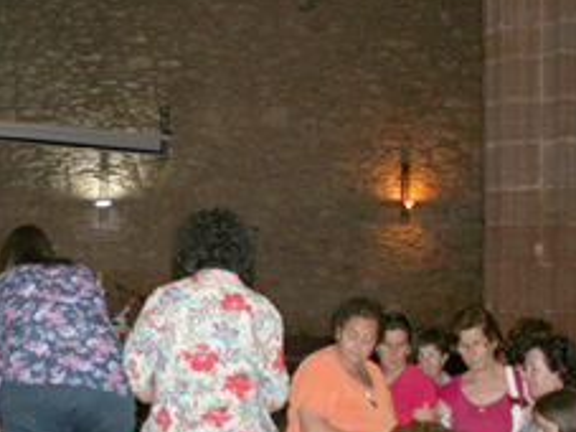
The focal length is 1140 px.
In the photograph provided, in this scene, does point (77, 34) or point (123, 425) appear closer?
point (123, 425)

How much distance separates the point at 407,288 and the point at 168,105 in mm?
4276

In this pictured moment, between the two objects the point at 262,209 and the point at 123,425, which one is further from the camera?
the point at 262,209

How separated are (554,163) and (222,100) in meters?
8.18

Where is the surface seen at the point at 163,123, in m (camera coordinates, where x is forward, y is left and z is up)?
(16.05, 1.76, 1.30)

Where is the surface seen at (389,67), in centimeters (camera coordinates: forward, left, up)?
(1675, -144, 214)

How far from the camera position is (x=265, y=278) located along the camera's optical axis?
53.3 feet

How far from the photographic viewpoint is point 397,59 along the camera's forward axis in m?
16.8

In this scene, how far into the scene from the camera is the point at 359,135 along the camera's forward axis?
16.6m

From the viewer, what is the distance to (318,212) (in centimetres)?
1634

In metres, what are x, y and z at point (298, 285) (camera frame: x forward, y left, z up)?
(16.26, -0.13, -0.99)

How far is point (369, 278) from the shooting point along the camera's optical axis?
53.8 feet

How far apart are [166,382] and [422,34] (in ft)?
46.5

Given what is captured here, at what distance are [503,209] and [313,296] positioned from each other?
7.65 metres

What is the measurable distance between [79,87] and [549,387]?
1249cm

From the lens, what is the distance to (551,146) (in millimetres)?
8756

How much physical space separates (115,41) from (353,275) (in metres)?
4.73

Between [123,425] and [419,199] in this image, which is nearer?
[123,425]

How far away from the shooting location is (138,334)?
3.30 meters

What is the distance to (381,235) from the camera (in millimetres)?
16476

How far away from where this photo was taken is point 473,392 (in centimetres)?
480
